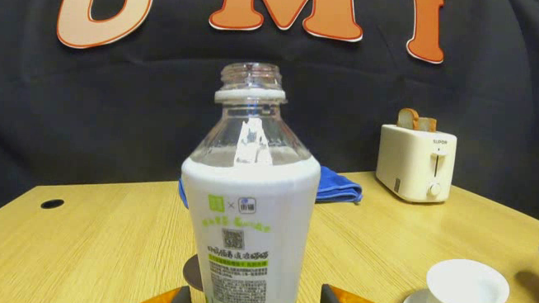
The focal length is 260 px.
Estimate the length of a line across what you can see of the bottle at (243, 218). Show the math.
Physical size ~ 5.1 cm
Opposite edges: (189, 210), (307, 228)
Size in the image = sqrt((307 - 189)**2 + (228 - 210)**2) = 119 px
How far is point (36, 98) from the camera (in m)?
0.50
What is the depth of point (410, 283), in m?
0.24
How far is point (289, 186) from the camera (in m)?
0.10
